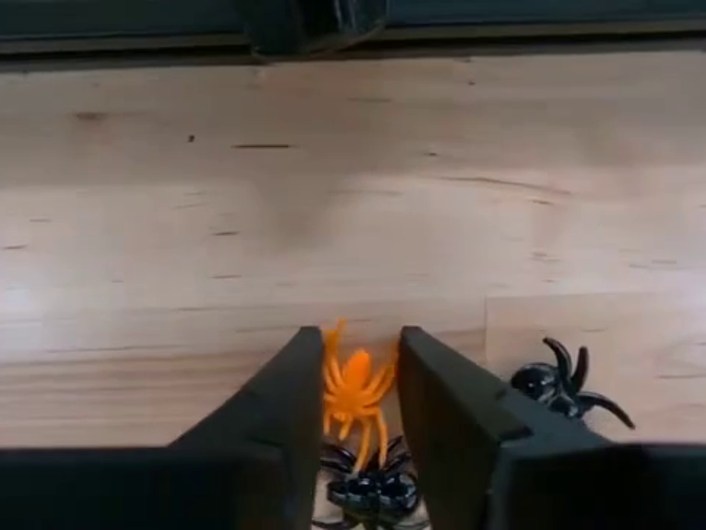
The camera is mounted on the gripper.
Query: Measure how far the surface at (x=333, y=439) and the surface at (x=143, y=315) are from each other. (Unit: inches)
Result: Roughly 2.0 inches.
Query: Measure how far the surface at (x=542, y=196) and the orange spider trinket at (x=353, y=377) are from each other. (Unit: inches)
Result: Roughly 2.2 inches.
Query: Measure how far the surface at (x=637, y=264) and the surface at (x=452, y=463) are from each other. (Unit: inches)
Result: Roughly 2.6 inches.
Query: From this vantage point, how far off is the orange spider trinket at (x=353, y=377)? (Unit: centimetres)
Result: Close to 10.5 centimetres.
